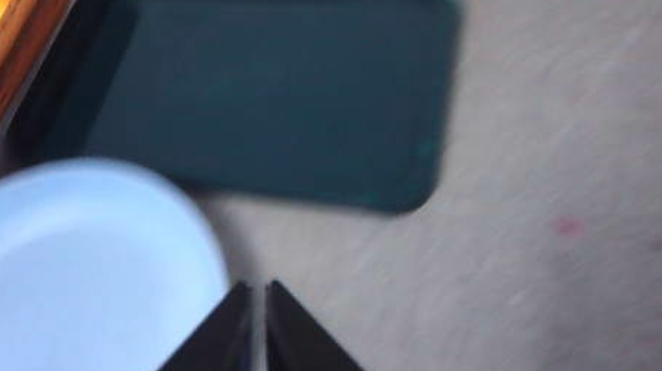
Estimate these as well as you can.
- How far should the end effector advance along its axis to be level with the plate seen at (x=49, y=296)?
- 7.8in
- I'm aiming for the plate seen at (x=49, y=296): left or right from here?
- Left
